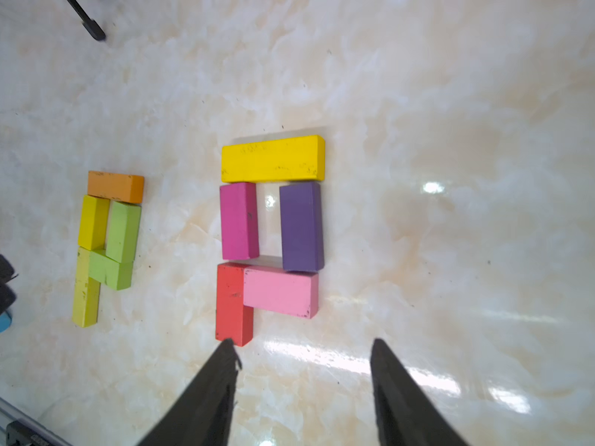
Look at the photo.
Query: Distance of the short red block @ (x=233, y=314) relative to the pink block @ (x=278, y=291)?
Result: 4.9 centimeters.
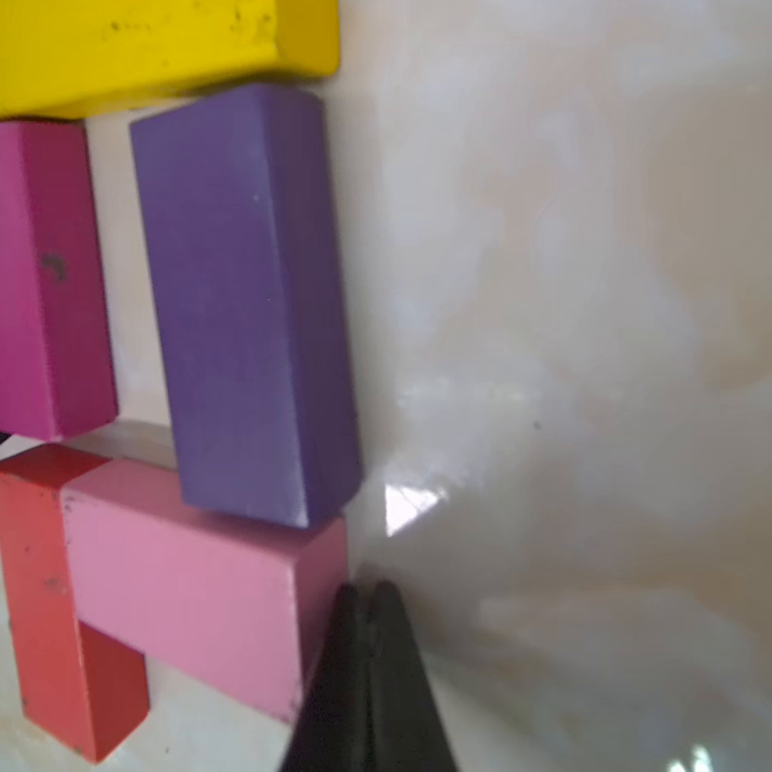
Query: Distance of the pink block @ (x=15, y=167) relative to the red block @ (x=83, y=674)?
Result: 10.0 centimeters.
